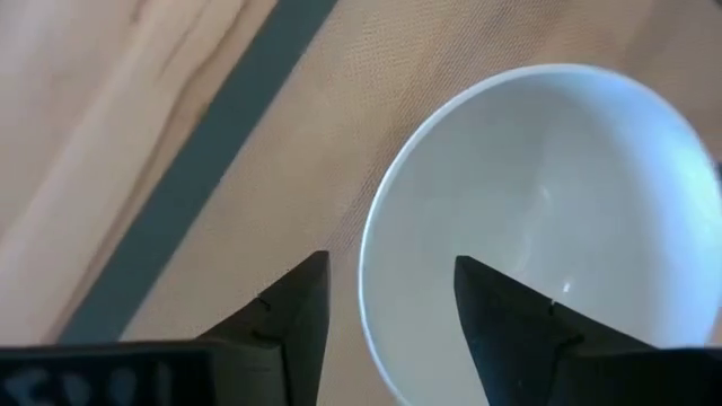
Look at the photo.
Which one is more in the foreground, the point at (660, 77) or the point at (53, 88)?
Should be the point at (53, 88).
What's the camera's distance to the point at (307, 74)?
Maybe 18.5cm.
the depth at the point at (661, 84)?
21.6cm, roughly.
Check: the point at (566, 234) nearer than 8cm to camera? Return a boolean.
false
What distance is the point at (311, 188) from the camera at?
Around 19.0cm.
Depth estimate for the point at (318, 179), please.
Its depth is about 19.0cm.
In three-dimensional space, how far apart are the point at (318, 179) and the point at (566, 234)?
My estimate is 13.7cm.
